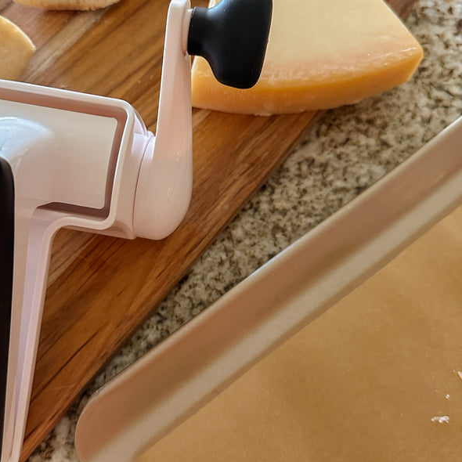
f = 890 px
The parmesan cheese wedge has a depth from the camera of 18.0 in.
